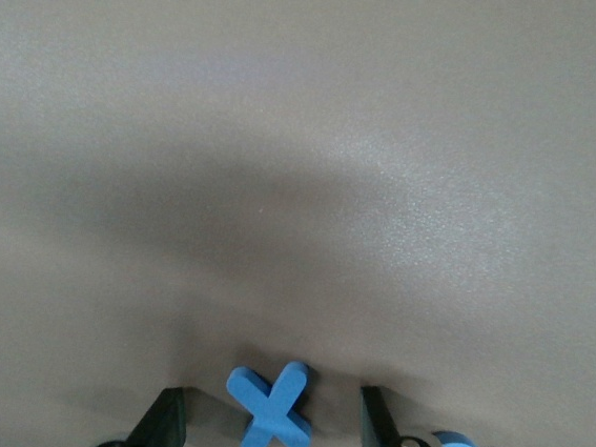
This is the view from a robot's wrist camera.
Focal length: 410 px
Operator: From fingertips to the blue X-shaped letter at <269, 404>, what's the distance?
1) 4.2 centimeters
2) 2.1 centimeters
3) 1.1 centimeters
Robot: 2) 2.1 centimeters
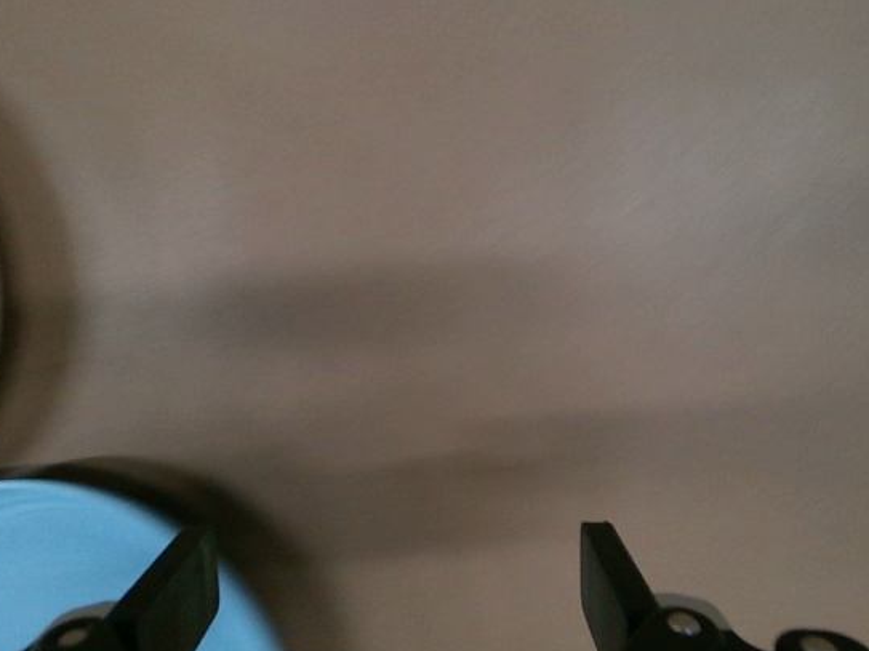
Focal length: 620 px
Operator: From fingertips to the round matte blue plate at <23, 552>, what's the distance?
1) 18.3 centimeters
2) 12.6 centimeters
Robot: 1) 18.3 centimeters
